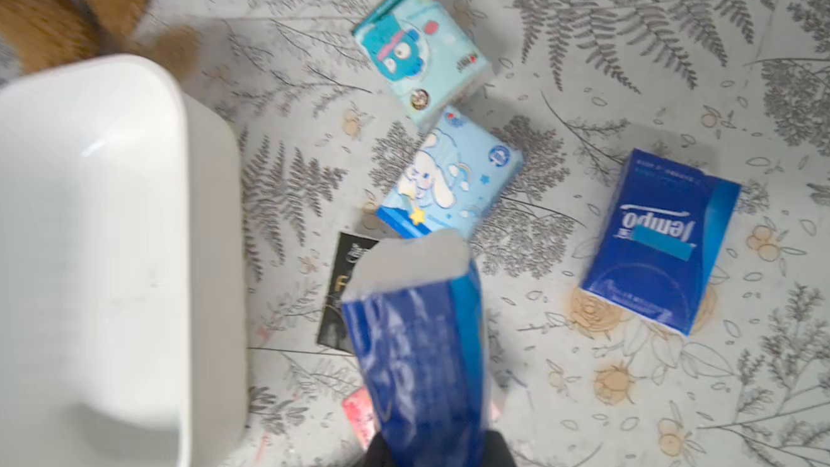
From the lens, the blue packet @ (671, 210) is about 206 millimetres away.
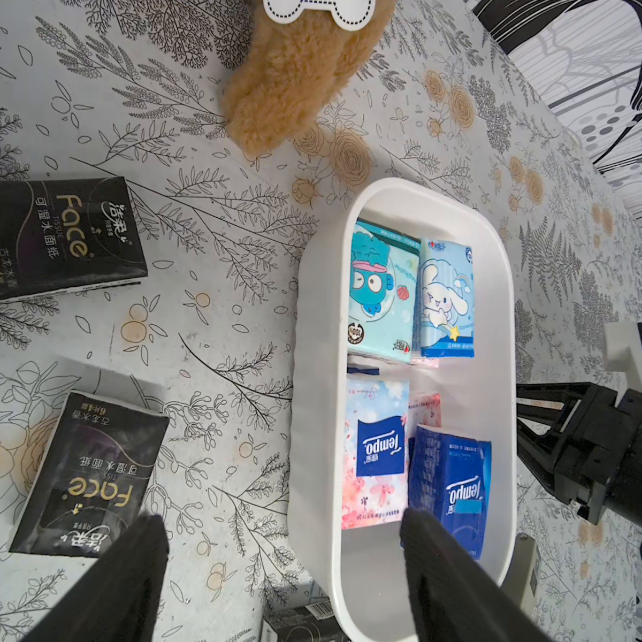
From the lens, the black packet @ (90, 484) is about 160 millimetres away.
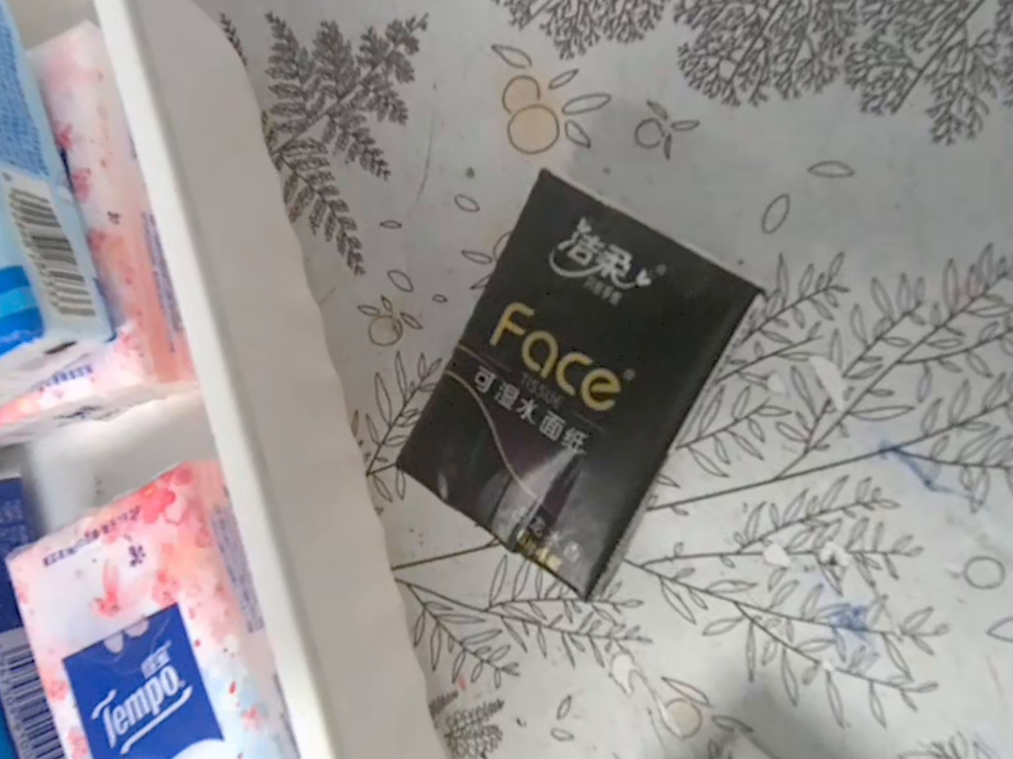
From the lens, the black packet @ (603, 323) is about 166 millimetres away.
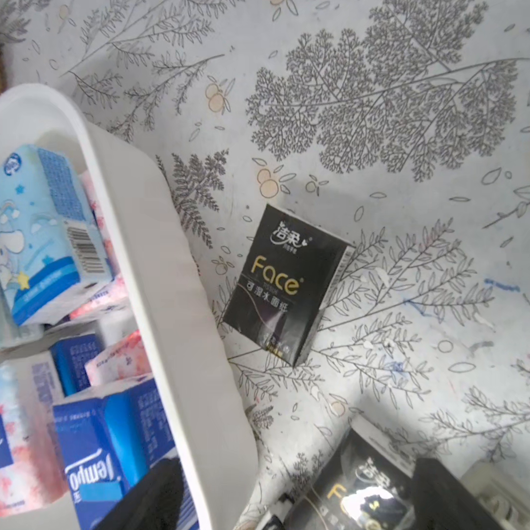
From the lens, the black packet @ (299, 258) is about 155 millimetres away.
